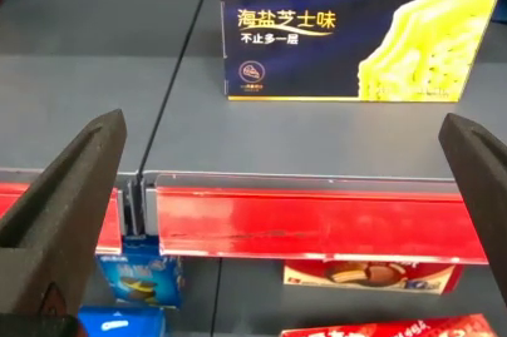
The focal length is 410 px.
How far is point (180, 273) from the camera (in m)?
0.590
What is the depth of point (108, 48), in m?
0.356
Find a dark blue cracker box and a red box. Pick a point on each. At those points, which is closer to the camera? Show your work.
Dark blue cracker box: pixel (360, 1), depth ≈ 24.7 cm
Red box: pixel (461, 336), depth ≈ 46.7 cm
Comparison: 24.7 < 46.7
Closer: dark blue cracker box
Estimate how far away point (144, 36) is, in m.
0.375
